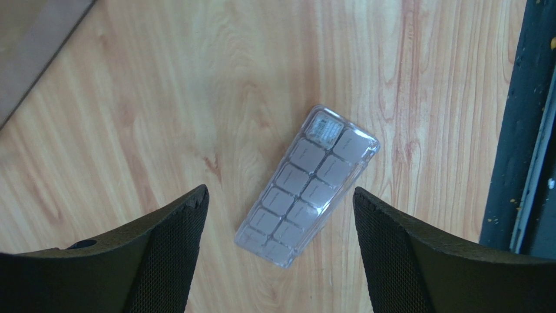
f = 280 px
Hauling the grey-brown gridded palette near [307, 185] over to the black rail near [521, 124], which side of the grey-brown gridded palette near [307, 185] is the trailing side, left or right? left
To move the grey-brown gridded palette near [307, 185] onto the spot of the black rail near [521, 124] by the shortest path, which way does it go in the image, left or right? right
